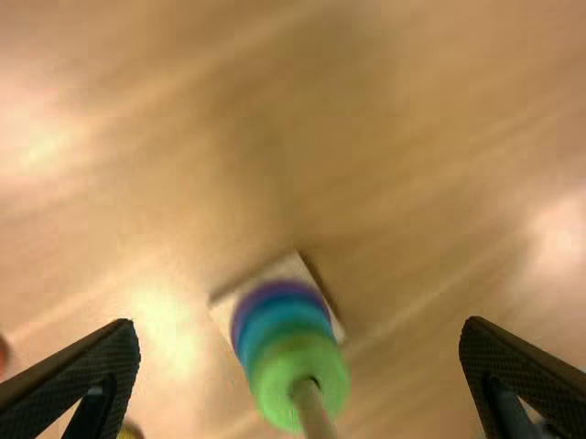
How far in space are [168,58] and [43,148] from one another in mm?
115

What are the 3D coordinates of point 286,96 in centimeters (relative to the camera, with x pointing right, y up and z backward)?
(-0.8, 10.0, -29.4)

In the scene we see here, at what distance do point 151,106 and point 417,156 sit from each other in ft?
0.747

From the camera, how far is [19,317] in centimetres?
26.8

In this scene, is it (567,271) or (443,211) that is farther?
(567,271)

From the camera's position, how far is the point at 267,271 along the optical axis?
283 mm

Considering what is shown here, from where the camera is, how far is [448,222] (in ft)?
1.094

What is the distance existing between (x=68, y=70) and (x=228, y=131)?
12.2cm

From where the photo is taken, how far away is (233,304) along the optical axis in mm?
279

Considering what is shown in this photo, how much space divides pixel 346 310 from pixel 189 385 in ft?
0.487

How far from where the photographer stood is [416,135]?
1.049ft

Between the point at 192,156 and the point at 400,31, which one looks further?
the point at 400,31

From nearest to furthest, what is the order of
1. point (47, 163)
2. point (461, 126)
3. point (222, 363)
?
point (47, 163), point (222, 363), point (461, 126)

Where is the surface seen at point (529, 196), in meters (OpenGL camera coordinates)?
(0.230, 0.021, -0.349)

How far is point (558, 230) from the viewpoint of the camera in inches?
14.16

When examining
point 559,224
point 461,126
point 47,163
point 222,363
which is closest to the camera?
point 47,163

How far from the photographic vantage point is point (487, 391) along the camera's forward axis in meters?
0.073

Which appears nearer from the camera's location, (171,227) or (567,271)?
(171,227)

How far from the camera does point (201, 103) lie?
28.1 centimetres

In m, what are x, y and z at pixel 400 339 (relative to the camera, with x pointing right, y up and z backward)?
(0.098, -0.114, -0.334)

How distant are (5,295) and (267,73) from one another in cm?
26.3

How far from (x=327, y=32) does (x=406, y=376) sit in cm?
31.8

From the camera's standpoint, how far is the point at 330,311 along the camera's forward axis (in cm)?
29.2
